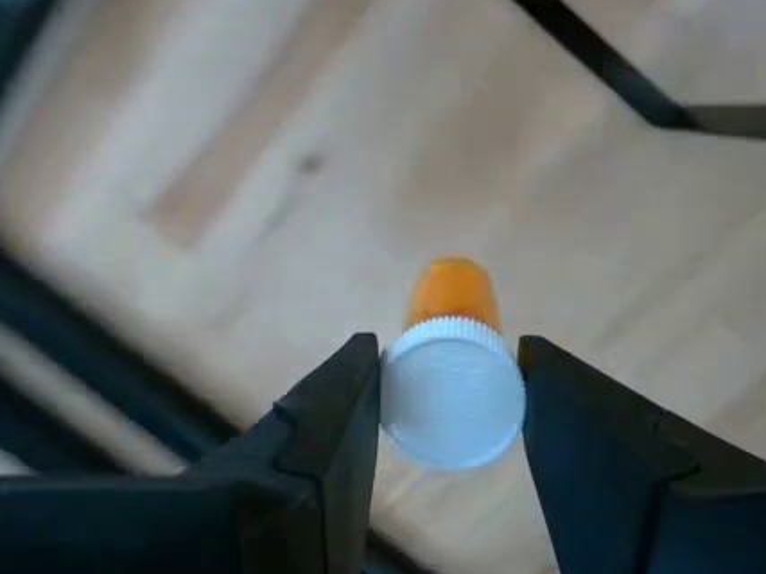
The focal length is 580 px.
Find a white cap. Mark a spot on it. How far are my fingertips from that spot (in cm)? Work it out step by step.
Where the fingertips would meet: at (459, 364), depth: about 11.0 cm
White cap: at (451, 375), depth: about 9.5 cm
Forward = object depth - fingertip depth = 9.5 - 11.0 = -1.5 cm
Right of the fingertips: about -0.3 cm
Down from the fingertips: about -0.1 cm
Distance = sqrt(forward^2 + right^2 + down^2) = sqrt((-1.5)^2 + (-0.3)^2 + (-0.1)^2) = 1.5 cm
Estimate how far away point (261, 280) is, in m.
0.237
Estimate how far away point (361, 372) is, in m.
0.086
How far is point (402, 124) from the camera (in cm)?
21.7
